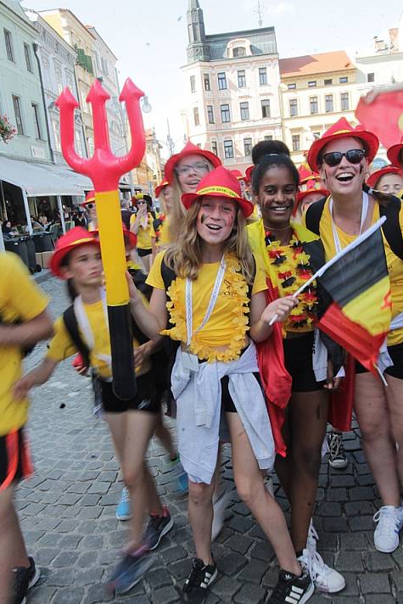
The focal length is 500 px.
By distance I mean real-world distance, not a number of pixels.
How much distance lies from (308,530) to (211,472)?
2.12 ft

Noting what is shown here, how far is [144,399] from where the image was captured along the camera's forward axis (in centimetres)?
259

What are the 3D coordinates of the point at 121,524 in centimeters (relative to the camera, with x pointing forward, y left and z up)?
(309, 49, -137)

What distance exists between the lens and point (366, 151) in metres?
2.61

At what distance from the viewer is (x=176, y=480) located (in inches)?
138

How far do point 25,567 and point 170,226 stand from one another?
2.04 m

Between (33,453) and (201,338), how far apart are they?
2578 mm

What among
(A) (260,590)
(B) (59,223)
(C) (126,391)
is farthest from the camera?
(B) (59,223)

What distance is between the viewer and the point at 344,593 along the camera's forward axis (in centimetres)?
236

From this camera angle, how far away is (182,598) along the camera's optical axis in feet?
7.84

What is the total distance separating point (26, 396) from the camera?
2202 mm

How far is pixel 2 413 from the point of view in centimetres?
206

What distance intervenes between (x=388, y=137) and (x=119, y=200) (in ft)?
5.58

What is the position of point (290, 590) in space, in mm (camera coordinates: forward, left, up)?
(2282, -403, -1307)

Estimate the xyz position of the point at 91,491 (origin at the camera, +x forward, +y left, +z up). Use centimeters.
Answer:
(349, 77, -132)

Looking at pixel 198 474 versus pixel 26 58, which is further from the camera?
pixel 26 58

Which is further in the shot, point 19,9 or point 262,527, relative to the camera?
point 19,9

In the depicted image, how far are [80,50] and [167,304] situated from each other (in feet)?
125

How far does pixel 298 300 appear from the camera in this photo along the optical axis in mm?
2301

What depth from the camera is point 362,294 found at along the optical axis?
2291 millimetres

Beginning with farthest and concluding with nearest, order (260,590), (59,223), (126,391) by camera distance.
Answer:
(59,223)
(260,590)
(126,391)

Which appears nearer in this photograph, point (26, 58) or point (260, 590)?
point (260, 590)

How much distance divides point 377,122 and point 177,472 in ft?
8.66
